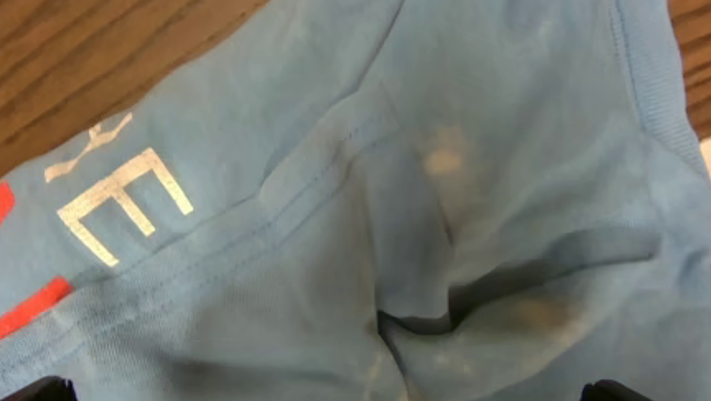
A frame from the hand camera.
### From point [609, 218], how far is point [281, 235]? Measure in m. No need to be exact. Answer in JSON.
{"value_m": 0.09}

### From point [444, 75], how far is point [693, 268]? Measure in m. No need to be exact. Answer in JSON.
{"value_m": 0.10}

### From point [160, 55], how far is point [223, 205]? Measure in m. No need to be exact. Answer in JSON.
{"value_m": 0.06}

